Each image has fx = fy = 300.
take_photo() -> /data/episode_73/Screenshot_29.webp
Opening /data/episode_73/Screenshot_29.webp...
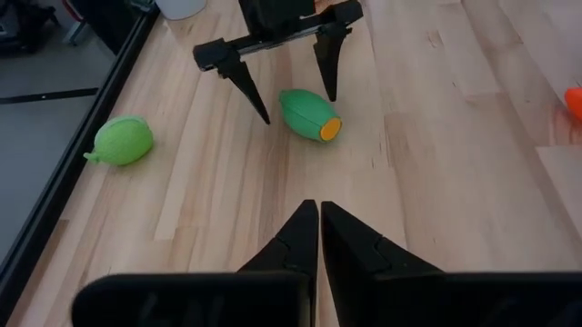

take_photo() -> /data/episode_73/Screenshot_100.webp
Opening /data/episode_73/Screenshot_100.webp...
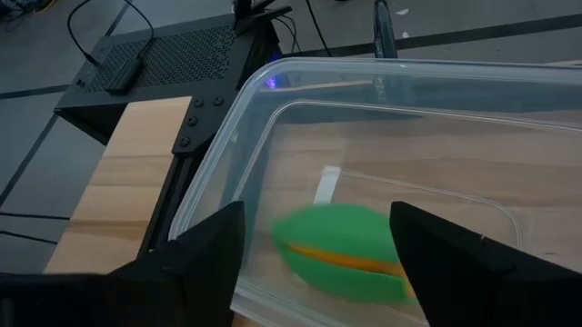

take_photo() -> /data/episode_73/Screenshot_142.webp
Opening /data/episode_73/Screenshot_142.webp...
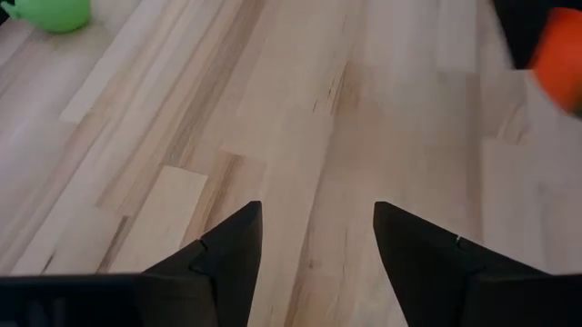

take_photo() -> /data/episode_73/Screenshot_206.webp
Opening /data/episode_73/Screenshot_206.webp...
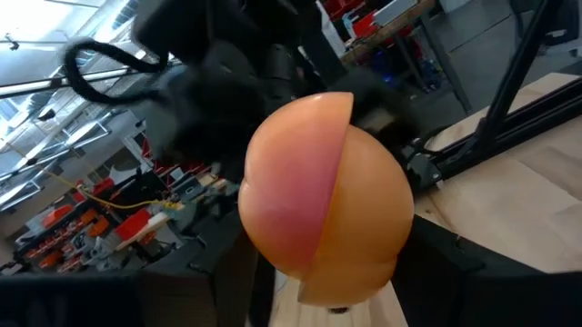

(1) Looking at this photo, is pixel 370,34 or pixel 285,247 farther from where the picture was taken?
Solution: Pixel 370,34
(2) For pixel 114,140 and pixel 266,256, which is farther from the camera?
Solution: Pixel 114,140
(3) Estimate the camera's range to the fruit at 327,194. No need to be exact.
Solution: About 72 mm
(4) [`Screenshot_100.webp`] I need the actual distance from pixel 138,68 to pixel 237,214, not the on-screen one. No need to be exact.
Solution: About 699 mm
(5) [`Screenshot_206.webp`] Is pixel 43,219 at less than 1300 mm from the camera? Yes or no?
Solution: No
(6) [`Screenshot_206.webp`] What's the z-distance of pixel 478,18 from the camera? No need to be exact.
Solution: About 3600 mm
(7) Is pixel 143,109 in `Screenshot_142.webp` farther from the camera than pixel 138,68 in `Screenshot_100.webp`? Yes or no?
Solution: No
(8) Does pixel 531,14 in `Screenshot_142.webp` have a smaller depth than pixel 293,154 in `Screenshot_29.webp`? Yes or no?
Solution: Yes
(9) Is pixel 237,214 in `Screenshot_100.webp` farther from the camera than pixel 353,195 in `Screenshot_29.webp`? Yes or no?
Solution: No
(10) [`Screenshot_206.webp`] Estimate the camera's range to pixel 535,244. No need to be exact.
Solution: About 326 mm
